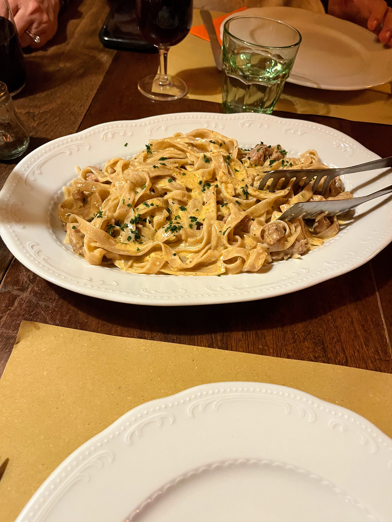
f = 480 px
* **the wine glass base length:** 5.8 cm
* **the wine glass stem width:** 0.9 cm
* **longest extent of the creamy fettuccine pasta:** 25.7 cm
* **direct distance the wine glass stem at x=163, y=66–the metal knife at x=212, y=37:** 12.2 cm
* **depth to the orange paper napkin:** 64.2 cm
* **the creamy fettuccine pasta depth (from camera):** 42.2 cm
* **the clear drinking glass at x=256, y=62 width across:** 7.5 cm
